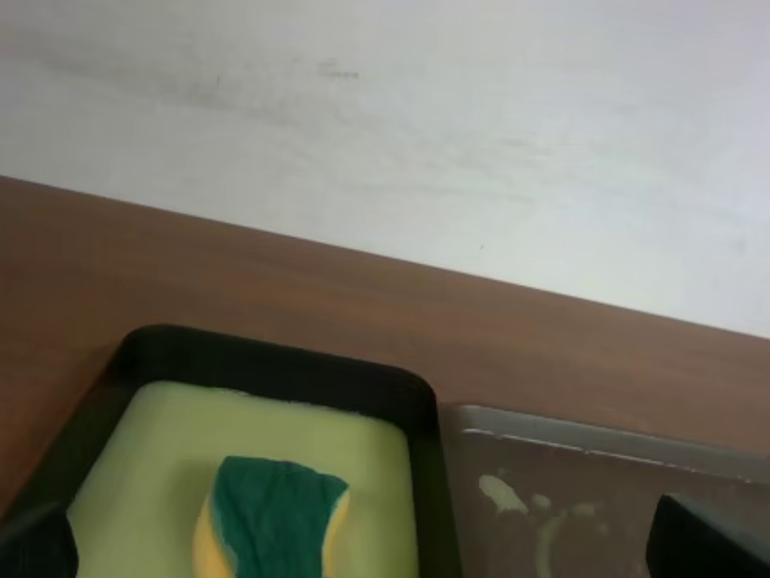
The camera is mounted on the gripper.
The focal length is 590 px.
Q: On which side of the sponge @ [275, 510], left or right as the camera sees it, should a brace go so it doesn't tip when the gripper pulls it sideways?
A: right
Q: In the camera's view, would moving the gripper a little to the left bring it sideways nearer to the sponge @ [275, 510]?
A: yes
